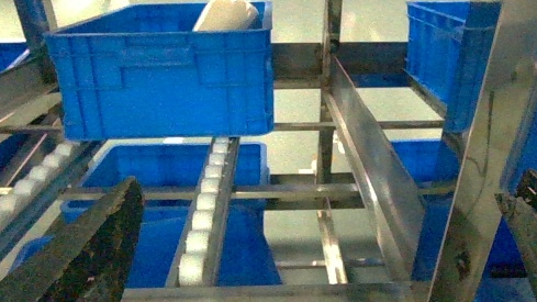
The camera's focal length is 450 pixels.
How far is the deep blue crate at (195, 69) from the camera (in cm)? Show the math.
Physical span ≈ 30.2 cm
Opposite edges: (58, 73), (272, 67)
Span in pixels = √((272 − 58)² + (73 − 67)²) = 214 px
Depth = focal length × physical span ÷ span in pixels = 450 × 30.2 ÷ 214 = 63.5 cm
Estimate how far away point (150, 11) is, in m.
1.004
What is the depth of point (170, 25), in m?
1.003
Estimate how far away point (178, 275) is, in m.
0.422
